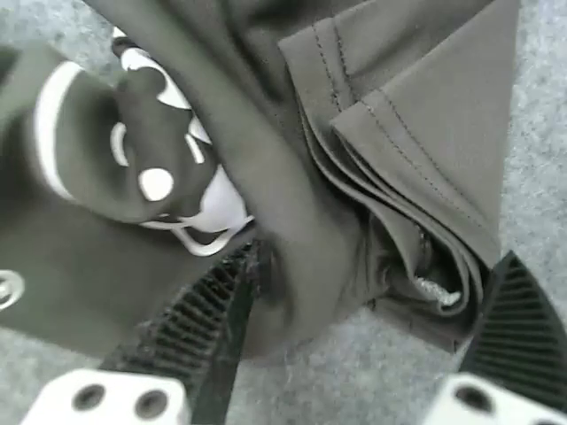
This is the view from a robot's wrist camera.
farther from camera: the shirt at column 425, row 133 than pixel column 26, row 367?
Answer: No
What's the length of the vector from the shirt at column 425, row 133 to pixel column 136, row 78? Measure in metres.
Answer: My estimate is 0.098 m.
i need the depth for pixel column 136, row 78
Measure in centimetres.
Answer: 12.4 cm.
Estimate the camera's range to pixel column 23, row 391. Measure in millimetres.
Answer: Its depth is about 186 mm.
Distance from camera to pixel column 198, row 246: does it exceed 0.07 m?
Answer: Yes
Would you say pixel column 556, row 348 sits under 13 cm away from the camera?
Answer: Yes
